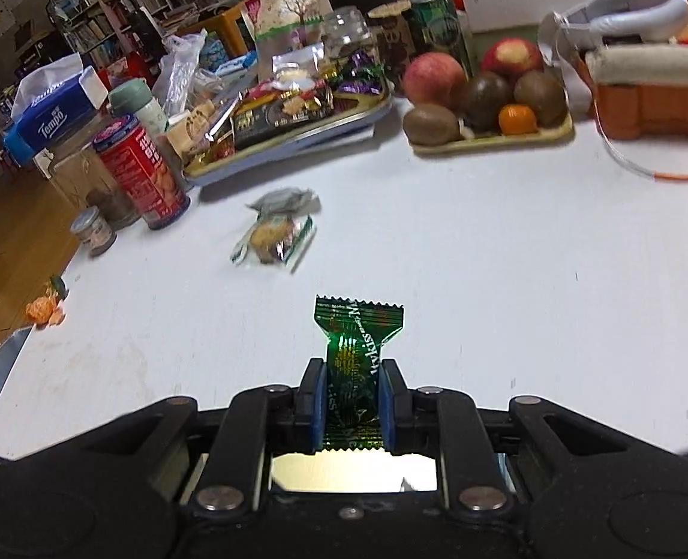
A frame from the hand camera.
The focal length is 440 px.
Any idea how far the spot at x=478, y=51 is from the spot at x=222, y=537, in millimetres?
604 mm
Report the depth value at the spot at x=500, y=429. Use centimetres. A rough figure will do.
9 cm
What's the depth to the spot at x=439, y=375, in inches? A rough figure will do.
12 in
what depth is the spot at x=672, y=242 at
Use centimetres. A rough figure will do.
29 cm
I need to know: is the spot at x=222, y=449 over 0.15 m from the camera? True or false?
false
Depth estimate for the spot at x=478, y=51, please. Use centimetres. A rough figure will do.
52 cm
